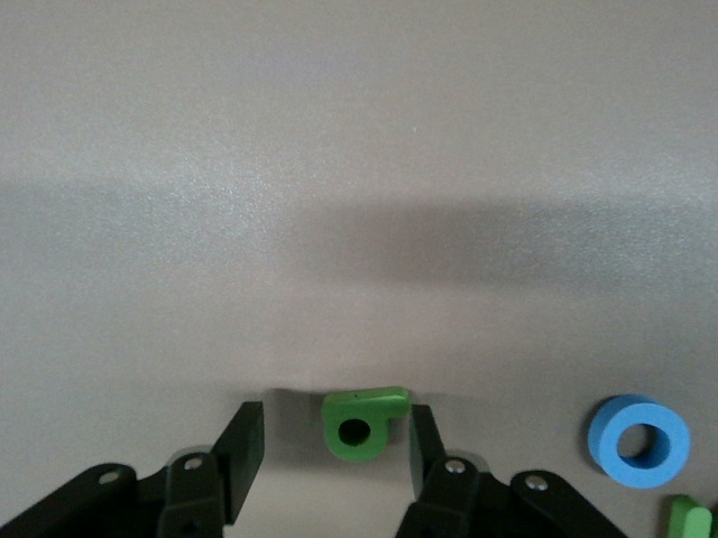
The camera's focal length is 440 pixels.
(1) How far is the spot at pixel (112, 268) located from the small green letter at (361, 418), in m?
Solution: 0.109
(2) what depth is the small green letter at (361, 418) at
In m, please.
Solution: 0.159
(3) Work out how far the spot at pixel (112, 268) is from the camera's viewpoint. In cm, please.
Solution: 16.4
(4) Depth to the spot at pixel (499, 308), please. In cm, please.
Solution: 16.0
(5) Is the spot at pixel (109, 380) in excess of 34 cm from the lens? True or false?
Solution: False.
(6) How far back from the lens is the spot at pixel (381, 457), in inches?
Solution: 6.6
